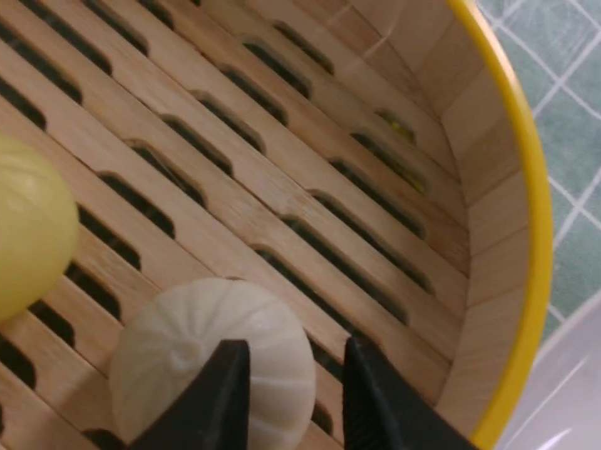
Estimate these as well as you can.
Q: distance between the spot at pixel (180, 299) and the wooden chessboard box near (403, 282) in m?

not in view

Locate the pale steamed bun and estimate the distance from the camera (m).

(166, 355), 0.135 m

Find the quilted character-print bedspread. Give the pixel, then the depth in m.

no quilted character-print bedspread in this image

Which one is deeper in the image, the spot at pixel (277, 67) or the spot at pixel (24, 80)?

spot at pixel (277, 67)

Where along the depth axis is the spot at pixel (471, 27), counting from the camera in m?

0.188

